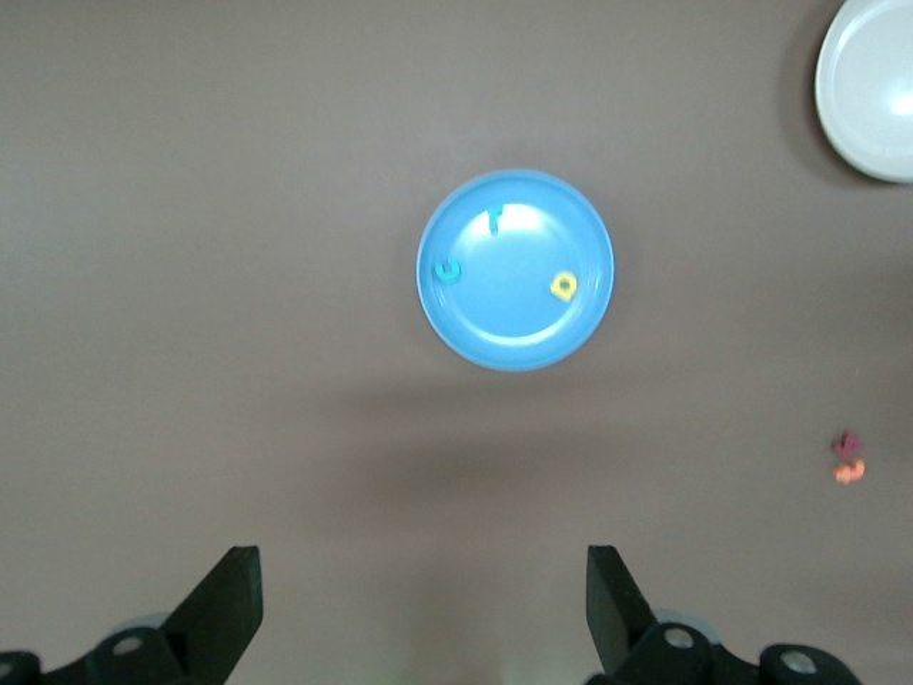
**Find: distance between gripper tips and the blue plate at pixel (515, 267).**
43.9 cm

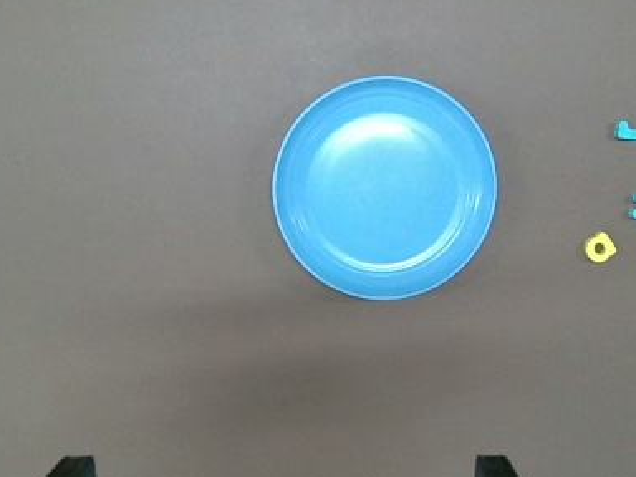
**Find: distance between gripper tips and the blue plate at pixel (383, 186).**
43.6 cm

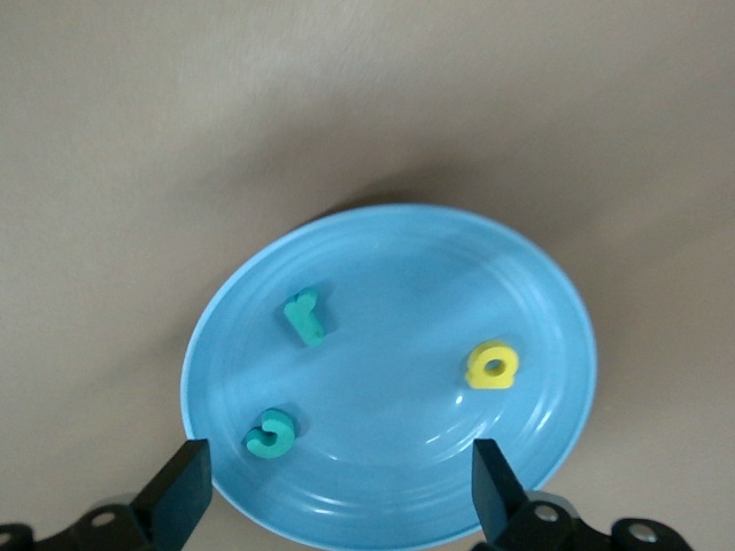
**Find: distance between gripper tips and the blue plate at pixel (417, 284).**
8.4 cm

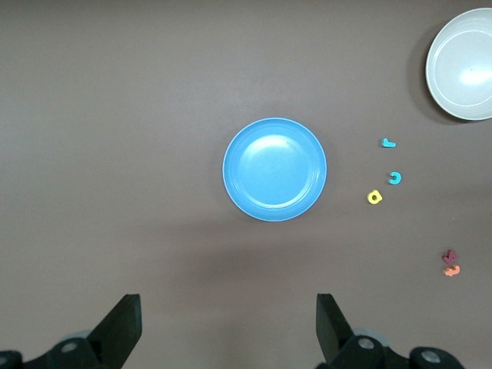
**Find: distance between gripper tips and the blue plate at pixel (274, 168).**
43.6 cm

